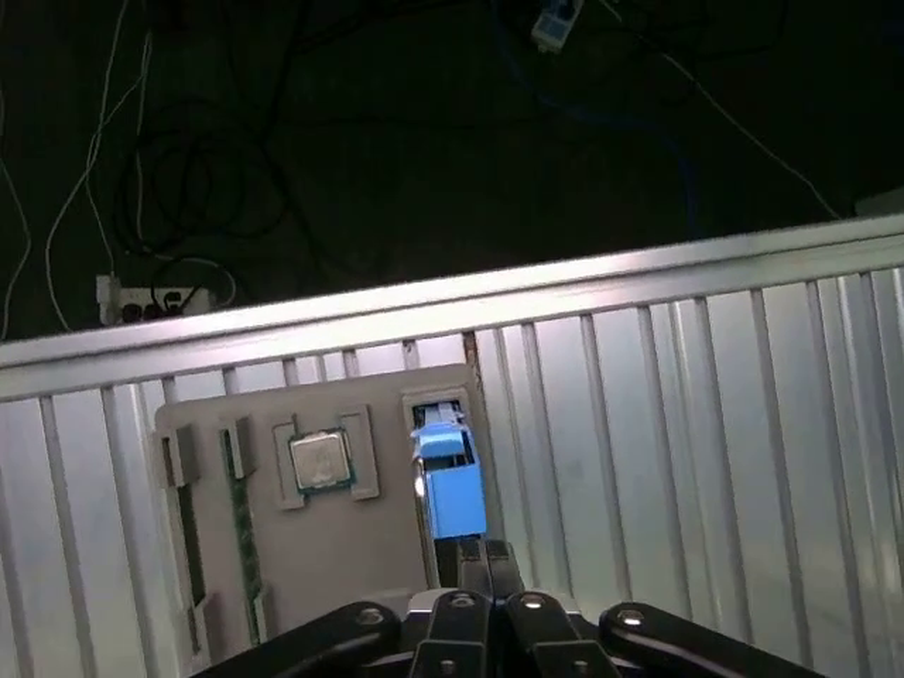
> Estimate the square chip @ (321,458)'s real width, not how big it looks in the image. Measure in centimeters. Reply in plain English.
Edge to edge, the square chip @ (321,458) spans 3.3 cm.
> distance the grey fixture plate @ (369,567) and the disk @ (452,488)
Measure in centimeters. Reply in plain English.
The estimated distance from the disk @ (452,488) to the grey fixture plate @ (369,567) is 18.1 cm.
